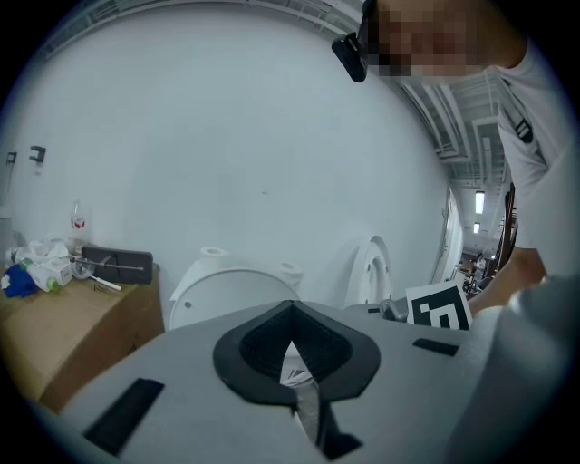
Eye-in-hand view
Say the depth of the lid at pixel (227, 290). [centimeters] Answer: Close to 27.6 cm.
I want to know how far the surface at (214, 141) is from the camera. [centimeters] Answer: Approximately 45.6 cm.
Looking at this photo, what's the depth of the surface at (251, 272)? [centimeters] Answer: The surface at (251, 272) sits about 29.4 cm away.
How much more distant than the surface at (203, 264) is the surface at (227, 161)? [centimeters] Answer: It's 19.1 cm deeper.
